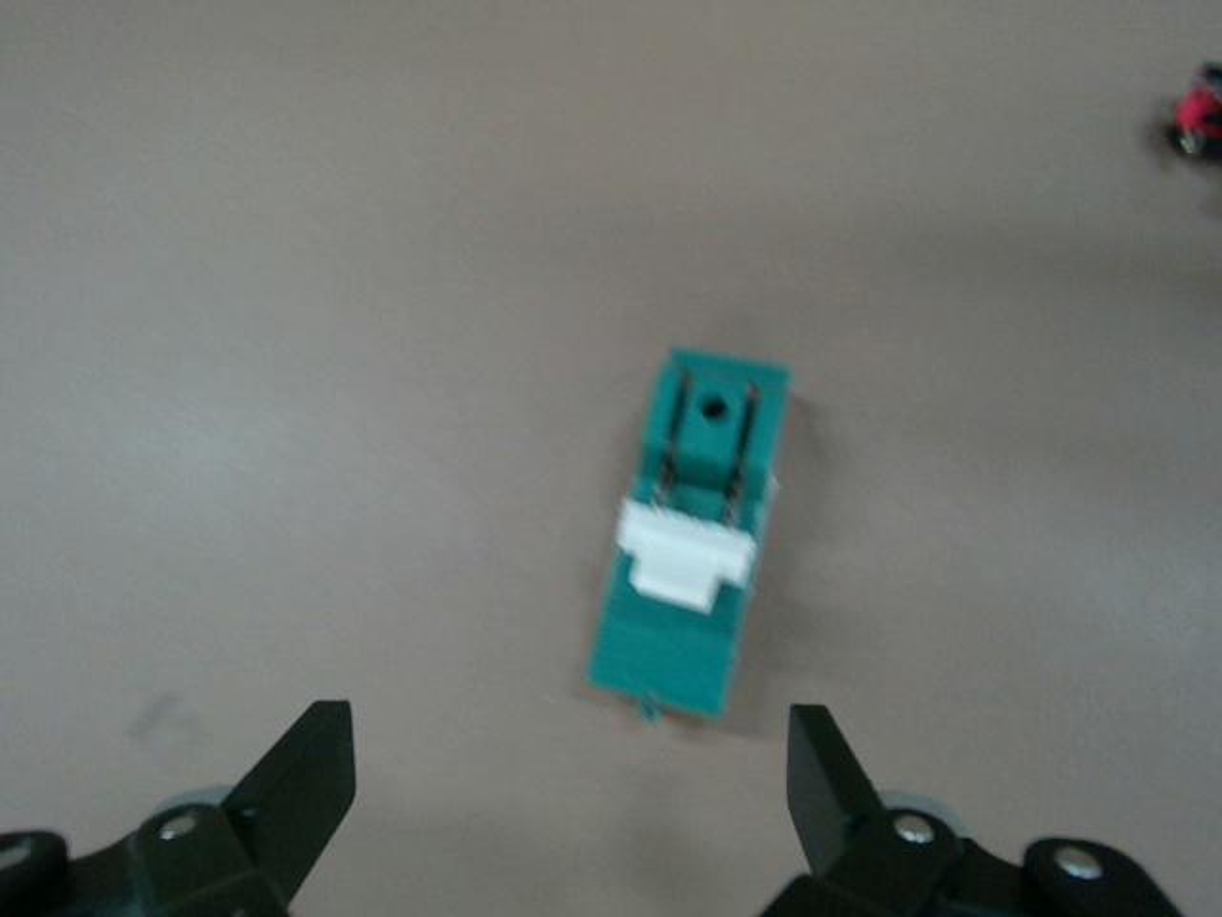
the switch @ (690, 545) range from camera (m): 0.21
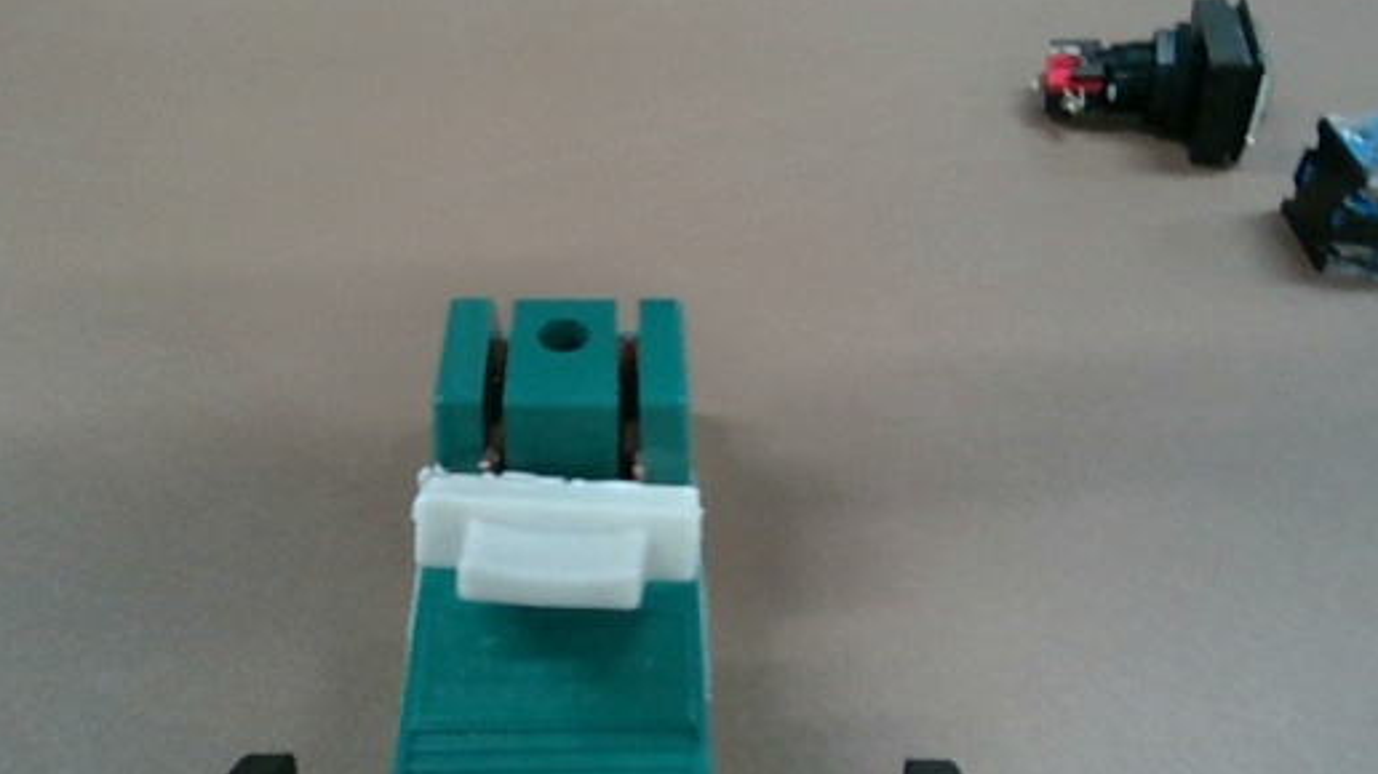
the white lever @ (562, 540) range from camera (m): 0.14
